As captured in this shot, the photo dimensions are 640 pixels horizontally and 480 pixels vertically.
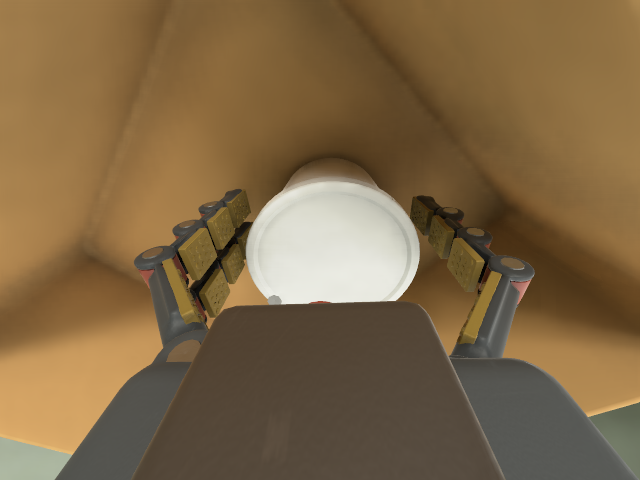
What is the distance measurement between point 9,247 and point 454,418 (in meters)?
0.269

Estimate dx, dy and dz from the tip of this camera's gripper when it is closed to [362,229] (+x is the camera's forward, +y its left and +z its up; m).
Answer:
(-0.039, -0.016, -0.012)

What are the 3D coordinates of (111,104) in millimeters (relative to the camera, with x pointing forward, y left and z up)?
(157, 142, 92)

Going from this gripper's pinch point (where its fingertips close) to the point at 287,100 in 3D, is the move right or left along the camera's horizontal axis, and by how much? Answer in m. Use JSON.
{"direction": "left", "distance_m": 0.032}

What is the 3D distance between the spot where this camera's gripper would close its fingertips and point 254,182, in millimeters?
84

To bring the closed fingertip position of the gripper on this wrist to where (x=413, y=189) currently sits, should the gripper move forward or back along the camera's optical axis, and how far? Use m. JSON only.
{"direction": "forward", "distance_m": 0.038}

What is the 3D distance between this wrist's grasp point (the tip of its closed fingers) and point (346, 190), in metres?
0.053

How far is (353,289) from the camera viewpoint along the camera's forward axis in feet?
0.498

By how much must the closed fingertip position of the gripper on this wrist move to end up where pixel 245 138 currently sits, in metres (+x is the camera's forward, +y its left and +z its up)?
(0.020, 0.068, 0.065)

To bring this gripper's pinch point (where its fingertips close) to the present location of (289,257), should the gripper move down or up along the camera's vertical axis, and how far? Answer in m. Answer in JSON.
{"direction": "down", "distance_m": 0.028}

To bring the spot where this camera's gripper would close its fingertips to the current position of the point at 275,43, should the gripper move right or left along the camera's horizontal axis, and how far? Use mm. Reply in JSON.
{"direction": "left", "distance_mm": 38}

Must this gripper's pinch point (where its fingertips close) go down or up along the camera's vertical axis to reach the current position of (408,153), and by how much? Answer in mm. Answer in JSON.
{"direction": "up", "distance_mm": 54}

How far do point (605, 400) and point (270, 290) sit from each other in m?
0.180

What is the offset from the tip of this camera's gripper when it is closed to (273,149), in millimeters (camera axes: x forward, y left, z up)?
(24, 46, 58)

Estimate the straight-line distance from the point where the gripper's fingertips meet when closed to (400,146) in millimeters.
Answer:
84

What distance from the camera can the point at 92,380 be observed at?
0.193 metres

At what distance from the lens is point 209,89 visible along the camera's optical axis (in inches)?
6.74

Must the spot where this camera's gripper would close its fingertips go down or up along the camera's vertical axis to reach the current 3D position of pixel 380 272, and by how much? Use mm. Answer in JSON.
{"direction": "down", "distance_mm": 38}

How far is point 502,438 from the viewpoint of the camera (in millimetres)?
35

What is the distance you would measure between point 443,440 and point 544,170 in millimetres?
135
